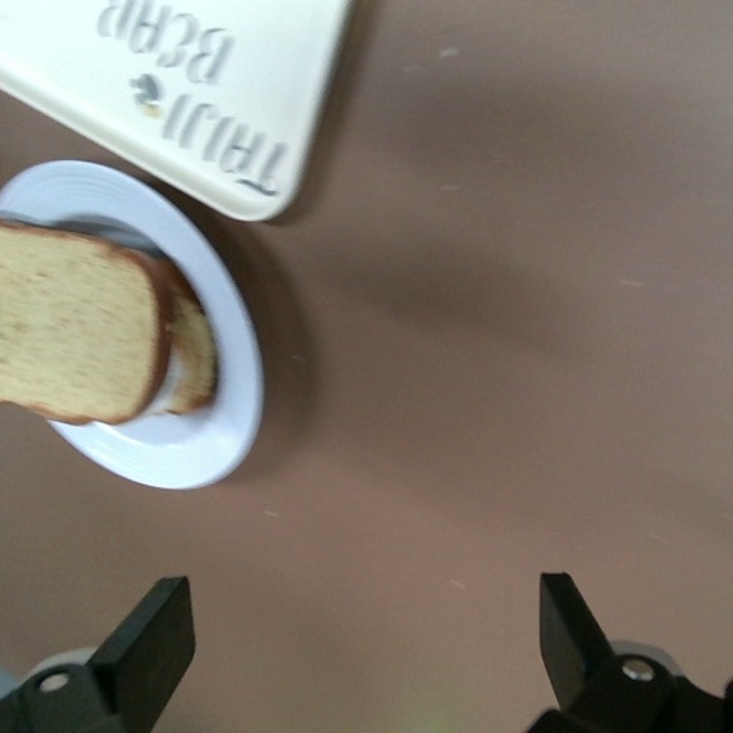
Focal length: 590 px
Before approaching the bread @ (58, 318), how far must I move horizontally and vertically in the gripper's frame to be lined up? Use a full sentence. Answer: Aligning the claw with the bread @ (58, 318) in the gripper's own frame takes 19 cm left and 7 cm up.
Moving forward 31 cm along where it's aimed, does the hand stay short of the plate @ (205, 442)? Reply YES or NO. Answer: NO
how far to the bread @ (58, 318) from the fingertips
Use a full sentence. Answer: The gap between the jaw tips and the bread @ (58, 318) is about 27 cm.
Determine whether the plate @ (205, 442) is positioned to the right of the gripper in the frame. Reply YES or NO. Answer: NO
